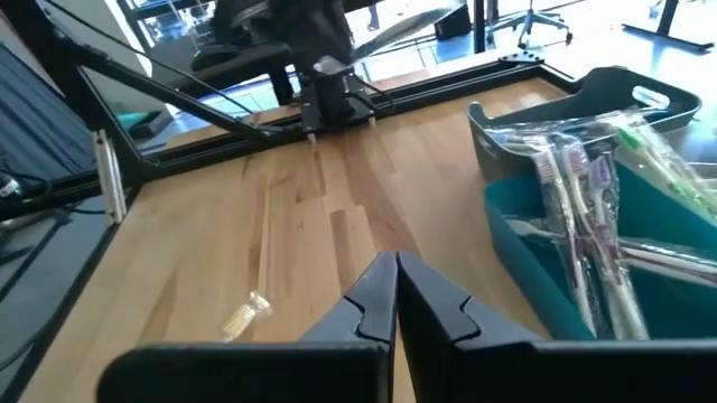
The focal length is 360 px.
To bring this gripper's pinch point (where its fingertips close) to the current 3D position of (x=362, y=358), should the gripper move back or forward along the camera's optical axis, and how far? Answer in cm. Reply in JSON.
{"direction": "back", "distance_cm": 7.5}

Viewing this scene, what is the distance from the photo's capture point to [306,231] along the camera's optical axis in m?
0.441

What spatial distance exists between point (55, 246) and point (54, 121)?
1.005 metres

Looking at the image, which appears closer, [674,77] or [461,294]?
[461,294]

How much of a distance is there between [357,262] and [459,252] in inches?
4.17

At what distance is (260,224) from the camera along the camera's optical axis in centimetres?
47.2

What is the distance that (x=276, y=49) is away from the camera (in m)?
0.910

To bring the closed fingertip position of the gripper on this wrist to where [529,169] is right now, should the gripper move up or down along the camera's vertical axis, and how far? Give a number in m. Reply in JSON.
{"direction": "up", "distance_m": 0.048}

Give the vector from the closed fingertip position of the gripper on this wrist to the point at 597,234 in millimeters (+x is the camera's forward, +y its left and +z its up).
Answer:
(170, -169, -7)

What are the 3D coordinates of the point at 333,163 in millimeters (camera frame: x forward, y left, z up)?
(551, 49, 57)

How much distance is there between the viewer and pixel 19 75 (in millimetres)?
2326

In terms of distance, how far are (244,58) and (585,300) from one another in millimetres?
895

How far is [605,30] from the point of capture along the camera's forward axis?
9.604 feet

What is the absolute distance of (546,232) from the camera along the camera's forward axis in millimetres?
317

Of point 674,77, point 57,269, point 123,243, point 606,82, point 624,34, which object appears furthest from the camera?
point 624,34

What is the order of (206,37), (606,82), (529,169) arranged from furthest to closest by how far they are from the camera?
(206,37), (606,82), (529,169)

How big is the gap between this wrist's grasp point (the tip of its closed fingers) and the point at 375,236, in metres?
0.302

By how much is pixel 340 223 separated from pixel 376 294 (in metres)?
0.367

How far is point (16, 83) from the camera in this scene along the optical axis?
90.09 inches

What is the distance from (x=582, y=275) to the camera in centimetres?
27.5

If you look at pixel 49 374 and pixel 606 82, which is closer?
pixel 49 374

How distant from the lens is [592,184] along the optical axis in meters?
0.306

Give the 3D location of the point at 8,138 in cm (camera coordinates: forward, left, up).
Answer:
(211.4, 210.6, 37.1)

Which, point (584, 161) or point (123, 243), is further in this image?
point (123, 243)

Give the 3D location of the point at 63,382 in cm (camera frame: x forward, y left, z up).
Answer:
(34.0, 28.6, -17.2)

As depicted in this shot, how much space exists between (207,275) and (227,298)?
0.051 metres

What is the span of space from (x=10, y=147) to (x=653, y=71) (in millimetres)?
3918
